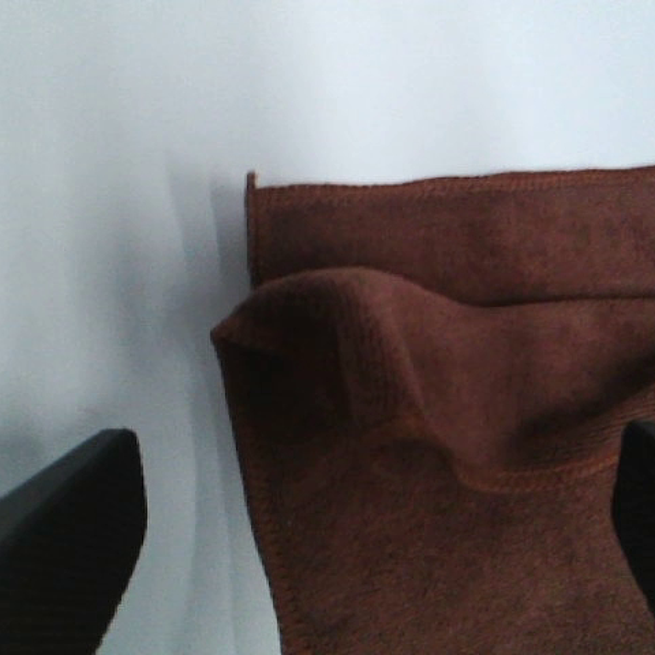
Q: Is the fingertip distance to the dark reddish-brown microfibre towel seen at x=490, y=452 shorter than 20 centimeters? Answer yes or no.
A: Yes.
